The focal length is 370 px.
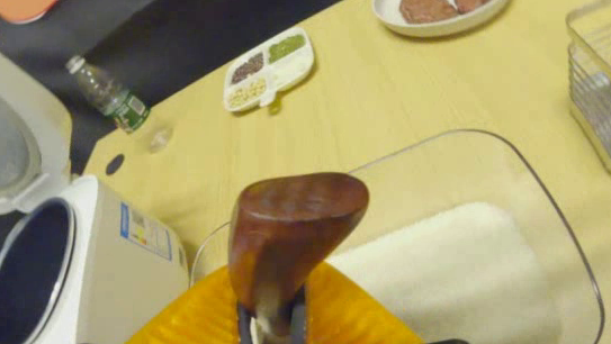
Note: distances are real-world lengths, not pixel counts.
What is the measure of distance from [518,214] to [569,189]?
0.160 ft

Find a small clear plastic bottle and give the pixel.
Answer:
(109, 93)

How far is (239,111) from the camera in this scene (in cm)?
53.8

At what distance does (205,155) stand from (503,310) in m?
0.440

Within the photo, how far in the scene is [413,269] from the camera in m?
0.255

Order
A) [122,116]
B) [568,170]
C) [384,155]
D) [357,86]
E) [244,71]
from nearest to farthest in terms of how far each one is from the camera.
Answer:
[568,170] < [384,155] < [357,86] < [122,116] < [244,71]

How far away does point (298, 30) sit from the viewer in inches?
22.61

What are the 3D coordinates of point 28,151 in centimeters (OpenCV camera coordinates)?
(-26.4, -1.1, 27.7)

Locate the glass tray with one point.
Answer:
(574,266)

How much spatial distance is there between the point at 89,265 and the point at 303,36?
1.632ft

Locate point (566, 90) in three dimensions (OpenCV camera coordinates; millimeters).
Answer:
(248, -71, 268)

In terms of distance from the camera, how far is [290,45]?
563 millimetres

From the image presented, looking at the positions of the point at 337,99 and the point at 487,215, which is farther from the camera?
the point at 337,99

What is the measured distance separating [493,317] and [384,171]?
0.184m

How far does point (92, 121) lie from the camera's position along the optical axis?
81.4cm

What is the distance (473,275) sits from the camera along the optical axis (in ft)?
0.748

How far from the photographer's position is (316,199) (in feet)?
0.266

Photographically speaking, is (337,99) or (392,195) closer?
(392,195)

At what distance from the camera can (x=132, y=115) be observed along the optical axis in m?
0.533
